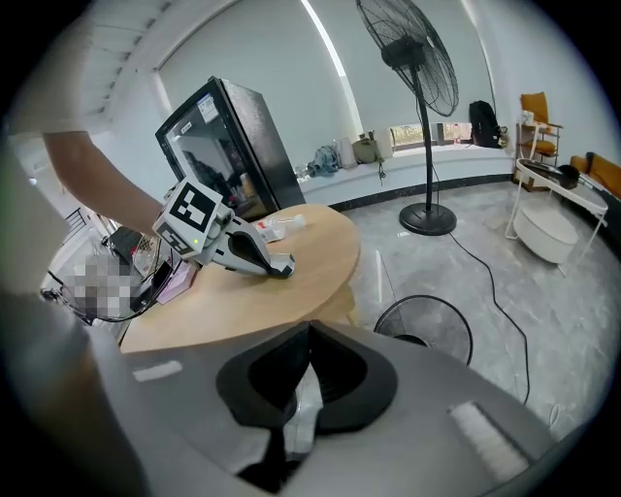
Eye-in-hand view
**Depth comparison between the point at (353, 239) and the point at (276, 115): which is farther?**
point at (276, 115)

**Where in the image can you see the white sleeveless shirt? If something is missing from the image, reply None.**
None

**Please report the distance between the lens and the black cabinet. Measure in inches. Leave out the unit. If something is missing from the image, reply None.**
17.7

